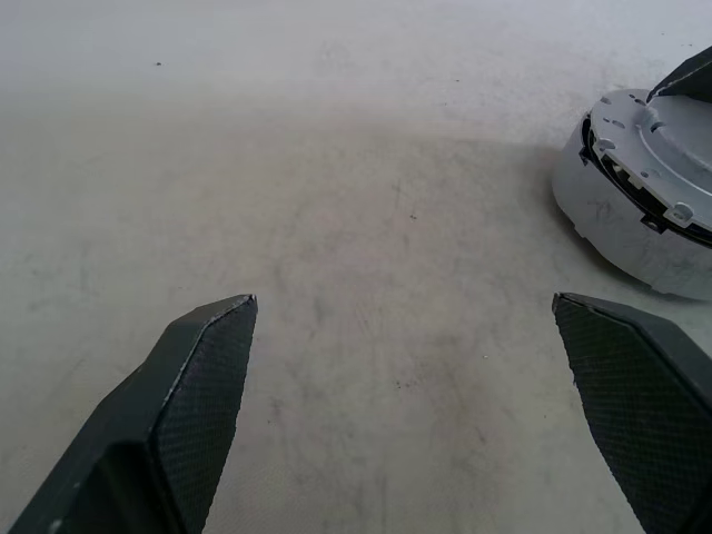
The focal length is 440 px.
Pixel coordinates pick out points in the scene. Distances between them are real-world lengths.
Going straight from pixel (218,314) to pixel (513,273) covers 11.1 cm.
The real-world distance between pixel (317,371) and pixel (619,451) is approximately 7.5 cm.
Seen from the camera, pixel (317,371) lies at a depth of 12.5 cm.
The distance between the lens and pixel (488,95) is 23.0 cm.
